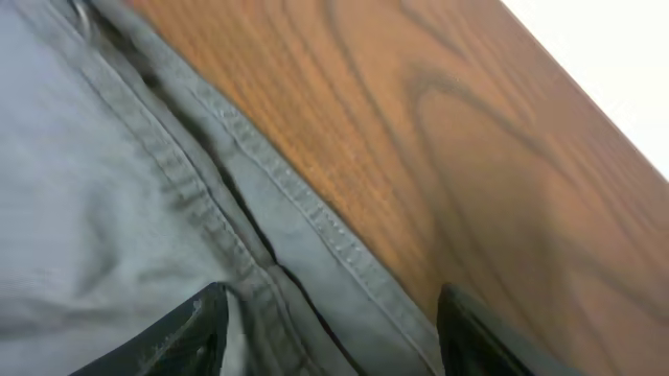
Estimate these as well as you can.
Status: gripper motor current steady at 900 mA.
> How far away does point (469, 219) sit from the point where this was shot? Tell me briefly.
About 163 mm from the camera.
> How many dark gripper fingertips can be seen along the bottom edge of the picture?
Two dark gripper fingertips can be seen along the bottom edge.
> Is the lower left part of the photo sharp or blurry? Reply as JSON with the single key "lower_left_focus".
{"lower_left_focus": "blurry"}
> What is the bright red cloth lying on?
The cloth is not bright red but a dull grey-green, and it is lying on a brown surface with wood grain.
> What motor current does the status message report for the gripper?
The status message reports a gripper motor current of 900 mA.
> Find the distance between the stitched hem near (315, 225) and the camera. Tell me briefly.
It's 142 mm away.
